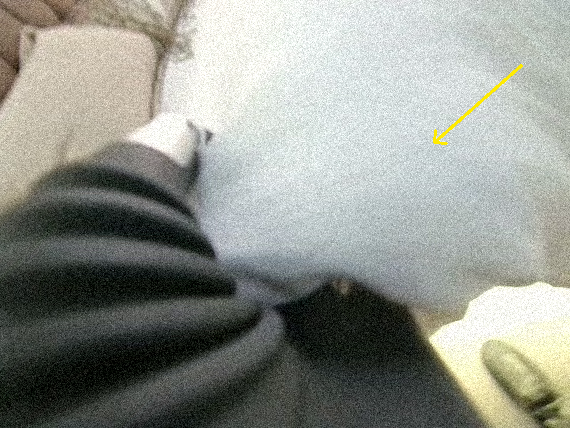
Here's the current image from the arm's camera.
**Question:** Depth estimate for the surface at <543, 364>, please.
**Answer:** 443 millimeters.

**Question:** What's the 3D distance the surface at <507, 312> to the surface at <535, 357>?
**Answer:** 70 millimeters.

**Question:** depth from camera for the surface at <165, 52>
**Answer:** 844 millimeters.

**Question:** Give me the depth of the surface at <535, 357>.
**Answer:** 451 millimeters.

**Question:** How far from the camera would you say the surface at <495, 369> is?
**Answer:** 460 millimeters.

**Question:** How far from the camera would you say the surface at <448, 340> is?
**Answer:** 501 millimeters.

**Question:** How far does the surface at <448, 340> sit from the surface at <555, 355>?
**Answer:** 144 millimeters.

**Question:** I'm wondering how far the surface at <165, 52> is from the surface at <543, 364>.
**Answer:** 1076 millimeters.

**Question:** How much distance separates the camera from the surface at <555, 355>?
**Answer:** 443 millimeters.

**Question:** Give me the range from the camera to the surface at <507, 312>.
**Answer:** 486 millimeters.

